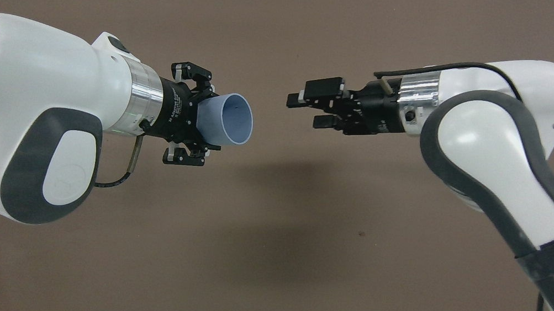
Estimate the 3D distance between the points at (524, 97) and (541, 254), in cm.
18.1
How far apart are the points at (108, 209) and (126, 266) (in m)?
0.13
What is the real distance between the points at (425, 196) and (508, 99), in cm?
54.0
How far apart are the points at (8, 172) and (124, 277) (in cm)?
59.3
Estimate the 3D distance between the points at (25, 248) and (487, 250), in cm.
102.3
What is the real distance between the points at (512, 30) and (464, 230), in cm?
47.9
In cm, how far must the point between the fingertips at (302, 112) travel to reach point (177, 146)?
20.7
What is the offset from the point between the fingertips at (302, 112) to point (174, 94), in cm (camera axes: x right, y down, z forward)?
-16.0, -0.6, -15.1
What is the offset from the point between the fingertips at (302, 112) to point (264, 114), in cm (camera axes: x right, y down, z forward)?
-8.2, -2.0, 25.0
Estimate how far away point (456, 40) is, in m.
0.88
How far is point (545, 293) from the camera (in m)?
0.30
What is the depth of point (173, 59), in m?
0.87
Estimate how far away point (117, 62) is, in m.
0.38
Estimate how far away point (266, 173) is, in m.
0.85
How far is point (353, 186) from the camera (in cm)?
84.8
